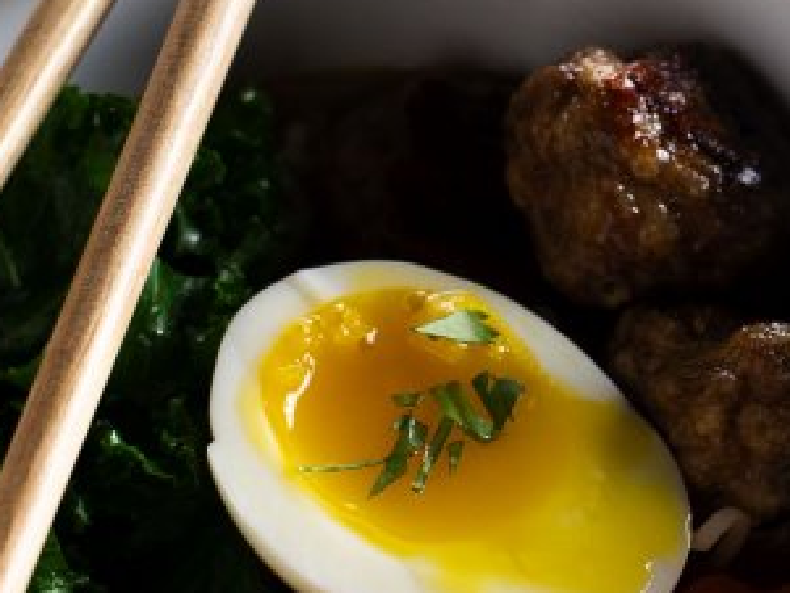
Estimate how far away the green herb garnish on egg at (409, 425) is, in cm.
42.5
